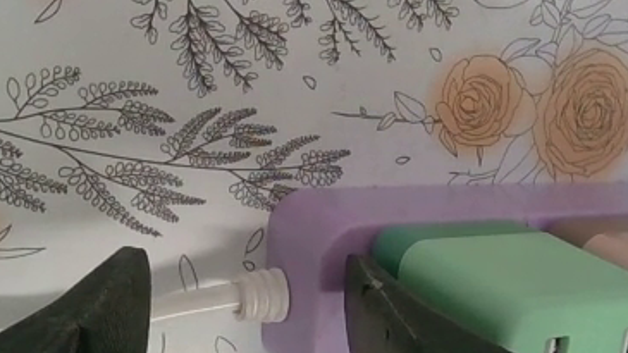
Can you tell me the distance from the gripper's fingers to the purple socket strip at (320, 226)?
2.1 cm
